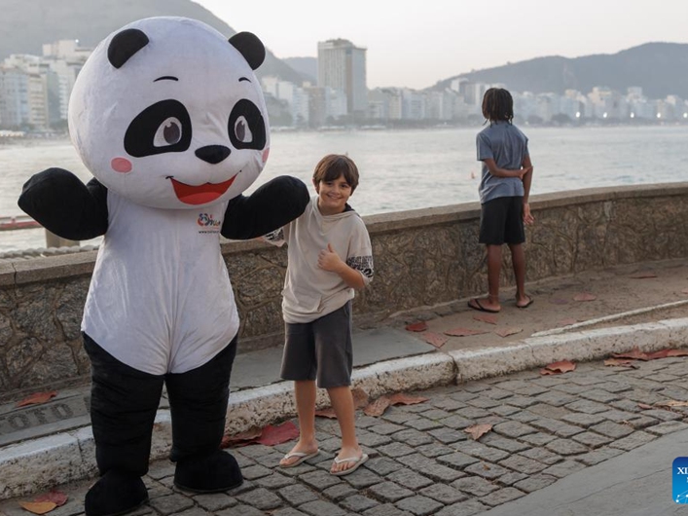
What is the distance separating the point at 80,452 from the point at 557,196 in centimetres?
541

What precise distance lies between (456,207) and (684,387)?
2.80 m

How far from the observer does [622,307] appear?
23.8 ft

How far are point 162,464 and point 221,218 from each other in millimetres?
1436

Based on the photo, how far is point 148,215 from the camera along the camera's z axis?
378 centimetres

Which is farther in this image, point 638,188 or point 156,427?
point 638,188

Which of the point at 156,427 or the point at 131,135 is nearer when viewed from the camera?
the point at 131,135

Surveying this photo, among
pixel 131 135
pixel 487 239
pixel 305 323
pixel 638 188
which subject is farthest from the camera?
pixel 638 188

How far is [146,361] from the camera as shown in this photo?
146 inches

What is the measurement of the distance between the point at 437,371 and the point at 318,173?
2.02 meters

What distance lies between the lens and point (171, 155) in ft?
11.8

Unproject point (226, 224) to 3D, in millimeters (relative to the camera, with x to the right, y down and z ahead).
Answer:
(-569, -162, 4087)

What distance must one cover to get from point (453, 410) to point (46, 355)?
248cm

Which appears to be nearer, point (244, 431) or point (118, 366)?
point (118, 366)

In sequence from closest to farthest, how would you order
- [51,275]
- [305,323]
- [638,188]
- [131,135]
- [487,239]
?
1. [131,135]
2. [305,323]
3. [51,275]
4. [487,239]
5. [638,188]

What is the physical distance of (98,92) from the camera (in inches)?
142

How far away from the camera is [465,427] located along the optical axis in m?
4.80

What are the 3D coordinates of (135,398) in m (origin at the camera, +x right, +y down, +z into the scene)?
(-0.92, 0.62, 3.74)

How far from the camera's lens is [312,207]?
428 centimetres

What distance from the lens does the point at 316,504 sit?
387 centimetres

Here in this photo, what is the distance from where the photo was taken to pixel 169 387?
394cm

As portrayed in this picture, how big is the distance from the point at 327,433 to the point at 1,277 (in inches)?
81.1

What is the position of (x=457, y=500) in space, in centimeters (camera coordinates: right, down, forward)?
(52, 111, 385)
